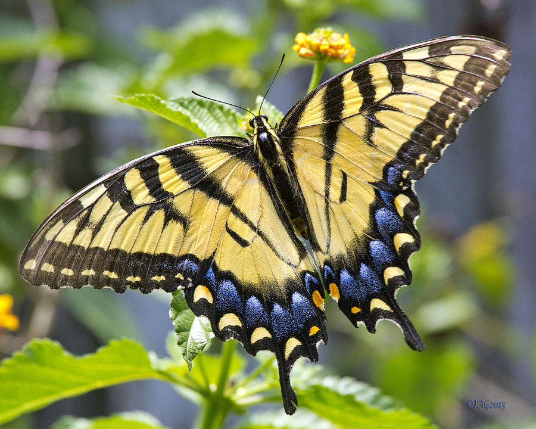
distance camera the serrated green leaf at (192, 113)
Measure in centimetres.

Roughly 17.0 centimetres.

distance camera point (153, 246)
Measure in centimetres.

Roughly 16.9 centimetres.

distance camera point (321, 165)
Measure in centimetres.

Roughly 18.8 centimetres.

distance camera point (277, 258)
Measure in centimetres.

Roughly 18.4 centimetres.

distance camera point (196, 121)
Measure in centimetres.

Roughly 17.1 centimetres.

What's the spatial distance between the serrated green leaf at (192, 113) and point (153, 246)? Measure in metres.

I get 0.027 metres.

